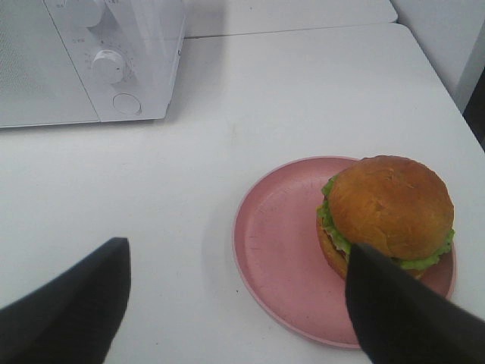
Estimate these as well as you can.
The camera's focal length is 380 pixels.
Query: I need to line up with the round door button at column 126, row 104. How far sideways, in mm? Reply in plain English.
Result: The lateral offset of the round door button at column 126, row 104 from the gripper fingertips is 147 mm left.
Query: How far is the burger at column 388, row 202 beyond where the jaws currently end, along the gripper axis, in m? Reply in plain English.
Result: The axial distance from the jaws to the burger at column 388, row 202 is 0.17 m.
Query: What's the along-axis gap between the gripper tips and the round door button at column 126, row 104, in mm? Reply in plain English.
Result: The approach-axis offset between the TCP and the round door button at column 126, row 104 is 408 mm.
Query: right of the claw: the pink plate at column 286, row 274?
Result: yes
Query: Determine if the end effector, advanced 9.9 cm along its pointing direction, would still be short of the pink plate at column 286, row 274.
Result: yes
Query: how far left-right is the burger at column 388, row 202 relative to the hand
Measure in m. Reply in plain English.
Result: Laterally, the burger at column 388, row 202 lies away from the gripper tips by 0.12 m right.
